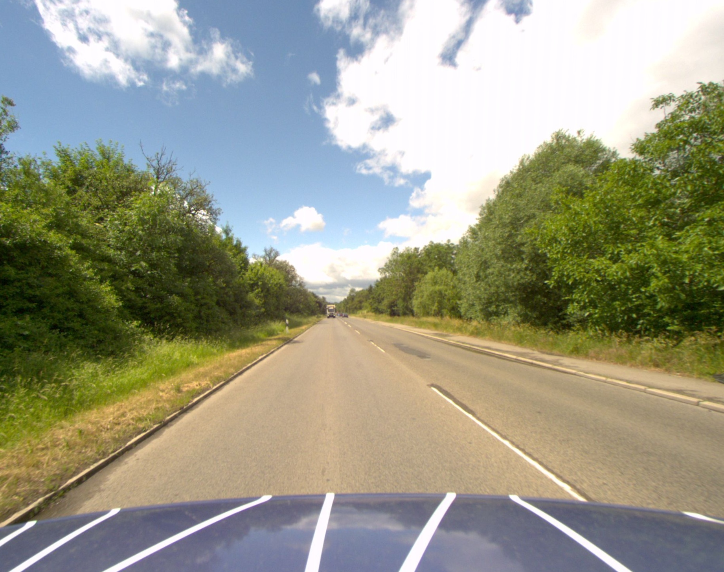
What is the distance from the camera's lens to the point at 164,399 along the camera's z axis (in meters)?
6.01

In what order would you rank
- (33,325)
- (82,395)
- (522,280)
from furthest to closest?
1. (522,280)
2. (33,325)
3. (82,395)

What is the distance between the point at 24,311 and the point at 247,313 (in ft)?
63.5

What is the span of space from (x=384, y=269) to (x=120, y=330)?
6084 centimetres

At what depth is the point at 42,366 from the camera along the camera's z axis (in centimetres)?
688

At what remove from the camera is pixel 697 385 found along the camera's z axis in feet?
27.9

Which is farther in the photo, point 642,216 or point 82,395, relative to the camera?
point 642,216

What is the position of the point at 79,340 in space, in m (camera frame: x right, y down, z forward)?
(-8.04, 1.55, 9.35)

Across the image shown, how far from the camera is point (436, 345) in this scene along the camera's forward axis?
59.3 feet

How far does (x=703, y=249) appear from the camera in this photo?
32.3 feet

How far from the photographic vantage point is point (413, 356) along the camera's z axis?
507 inches

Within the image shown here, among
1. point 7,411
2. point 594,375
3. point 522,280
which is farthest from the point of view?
point 522,280

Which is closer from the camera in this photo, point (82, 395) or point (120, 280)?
point (82, 395)

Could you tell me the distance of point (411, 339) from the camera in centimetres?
2145

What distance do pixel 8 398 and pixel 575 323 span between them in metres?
20.0

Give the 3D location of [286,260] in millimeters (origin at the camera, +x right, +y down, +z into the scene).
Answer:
(-13436, -4338, 61885)

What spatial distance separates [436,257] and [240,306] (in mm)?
39680

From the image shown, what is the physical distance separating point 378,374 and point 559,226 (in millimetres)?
9326

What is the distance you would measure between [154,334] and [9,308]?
682 centimetres

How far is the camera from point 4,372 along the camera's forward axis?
20.0 feet

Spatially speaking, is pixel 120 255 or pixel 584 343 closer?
pixel 584 343

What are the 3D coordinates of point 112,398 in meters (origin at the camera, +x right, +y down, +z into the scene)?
(-5.08, 2.28, 6.66)

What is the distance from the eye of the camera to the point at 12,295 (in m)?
7.82
